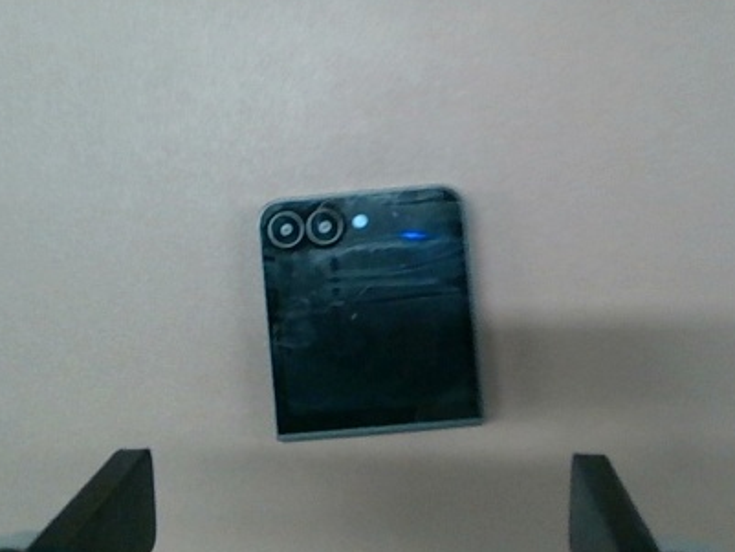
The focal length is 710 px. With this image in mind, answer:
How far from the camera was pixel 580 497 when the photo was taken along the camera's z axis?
5.55 inches

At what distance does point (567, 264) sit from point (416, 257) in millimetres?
55

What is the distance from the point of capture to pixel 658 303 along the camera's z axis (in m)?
0.249

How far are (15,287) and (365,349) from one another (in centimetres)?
13.1

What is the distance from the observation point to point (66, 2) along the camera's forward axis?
257mm

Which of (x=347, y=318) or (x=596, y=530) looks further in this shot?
(x=347, y=318)

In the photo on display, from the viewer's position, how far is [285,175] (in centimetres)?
25.6

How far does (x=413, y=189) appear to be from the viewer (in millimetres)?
244

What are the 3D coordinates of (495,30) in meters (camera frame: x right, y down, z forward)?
(0.046, -0.088, 0.245)

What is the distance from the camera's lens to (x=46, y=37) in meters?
0.258

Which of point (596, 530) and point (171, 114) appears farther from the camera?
point (171, 114)

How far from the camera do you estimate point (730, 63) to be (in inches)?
9.41

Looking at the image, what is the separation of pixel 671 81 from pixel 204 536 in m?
0.235

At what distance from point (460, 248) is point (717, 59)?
0.115 m

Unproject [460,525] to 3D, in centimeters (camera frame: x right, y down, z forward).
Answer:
(3.4, 8.9, 26.1)

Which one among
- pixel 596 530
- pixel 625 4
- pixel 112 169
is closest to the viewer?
pixel 596 530

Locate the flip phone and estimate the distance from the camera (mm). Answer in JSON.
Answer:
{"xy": [372, 312], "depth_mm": 245}

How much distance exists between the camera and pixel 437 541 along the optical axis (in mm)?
263
